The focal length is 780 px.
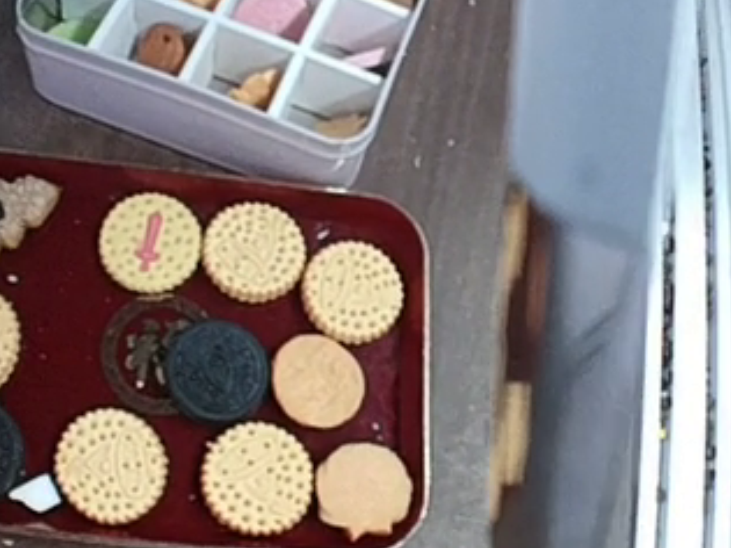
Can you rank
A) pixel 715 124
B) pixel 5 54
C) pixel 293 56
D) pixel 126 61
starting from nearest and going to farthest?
pixel 126 61 → pixel 293 56 → pixel 5 54 → pixel 715 124

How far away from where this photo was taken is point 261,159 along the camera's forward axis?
366mm

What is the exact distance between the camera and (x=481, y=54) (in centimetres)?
44.0

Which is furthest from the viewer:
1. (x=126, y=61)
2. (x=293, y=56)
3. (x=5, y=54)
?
(x=5, y=54)

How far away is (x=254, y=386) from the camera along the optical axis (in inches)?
13.16

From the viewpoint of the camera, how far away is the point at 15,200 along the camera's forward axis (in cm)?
34.2

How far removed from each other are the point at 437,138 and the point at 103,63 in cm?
17.9

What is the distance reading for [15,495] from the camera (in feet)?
1.004

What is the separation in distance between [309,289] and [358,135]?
0.239 feet

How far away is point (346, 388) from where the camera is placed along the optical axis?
34.9 centimetres

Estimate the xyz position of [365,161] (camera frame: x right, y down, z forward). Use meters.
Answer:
(0.000, -0.058, 0.401)

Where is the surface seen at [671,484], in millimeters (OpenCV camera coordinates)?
(155, 111, 372)

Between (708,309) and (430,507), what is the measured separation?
0.648ft

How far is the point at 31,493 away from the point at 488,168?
0.918 feet

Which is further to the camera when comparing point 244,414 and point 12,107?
point 12,107

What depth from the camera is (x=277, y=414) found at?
342 mm

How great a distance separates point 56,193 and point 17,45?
98 mm

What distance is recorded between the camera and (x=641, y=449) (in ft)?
1.236

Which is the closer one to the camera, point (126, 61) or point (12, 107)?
point (126, 61)

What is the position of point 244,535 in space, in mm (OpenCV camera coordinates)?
(-54, 112, 324)

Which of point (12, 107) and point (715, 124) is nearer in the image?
point (12, 107)

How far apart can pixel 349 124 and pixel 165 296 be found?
11.7cm

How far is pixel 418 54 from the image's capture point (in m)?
0.431
